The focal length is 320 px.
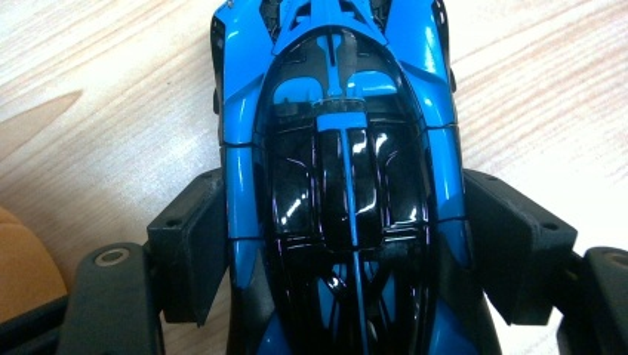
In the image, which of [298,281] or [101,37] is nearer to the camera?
[298,281]

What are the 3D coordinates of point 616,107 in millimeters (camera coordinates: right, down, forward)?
(104, -24, 109)

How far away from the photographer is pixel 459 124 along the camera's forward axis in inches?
4.28

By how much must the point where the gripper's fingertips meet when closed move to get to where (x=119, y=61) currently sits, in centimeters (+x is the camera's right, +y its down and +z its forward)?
(-8.0, -4.8, 0.2)

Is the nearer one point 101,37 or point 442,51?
point 442,51

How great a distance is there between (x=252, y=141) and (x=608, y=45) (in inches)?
5.04

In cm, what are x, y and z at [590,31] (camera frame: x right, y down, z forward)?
(9.8, -5.1, 11.2)

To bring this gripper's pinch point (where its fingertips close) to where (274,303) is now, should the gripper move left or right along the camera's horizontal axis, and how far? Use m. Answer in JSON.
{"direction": "left", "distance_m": 0.019}

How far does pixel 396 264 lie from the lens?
0.242 feet

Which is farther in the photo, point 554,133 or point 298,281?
point 554,133

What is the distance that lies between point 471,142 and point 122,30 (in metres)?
0.13

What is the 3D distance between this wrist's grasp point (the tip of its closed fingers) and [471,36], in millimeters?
73

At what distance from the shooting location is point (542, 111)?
109 mm

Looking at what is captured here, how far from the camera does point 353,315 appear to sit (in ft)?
0.24

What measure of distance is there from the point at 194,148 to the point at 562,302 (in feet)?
0.35

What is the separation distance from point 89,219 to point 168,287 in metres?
0.06

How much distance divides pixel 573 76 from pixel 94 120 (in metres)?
0.17

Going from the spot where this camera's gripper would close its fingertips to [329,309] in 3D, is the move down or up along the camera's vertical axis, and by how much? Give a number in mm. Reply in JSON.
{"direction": "down", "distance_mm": 24}

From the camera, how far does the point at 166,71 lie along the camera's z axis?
0.11 metres

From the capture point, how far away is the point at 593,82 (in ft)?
0.36

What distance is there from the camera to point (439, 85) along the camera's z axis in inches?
3.16

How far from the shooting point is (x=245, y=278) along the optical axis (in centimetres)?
7.5

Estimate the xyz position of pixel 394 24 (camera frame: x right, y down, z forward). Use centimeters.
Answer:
(2.1, -4.0, 8.3)

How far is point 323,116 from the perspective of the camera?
7.7cm
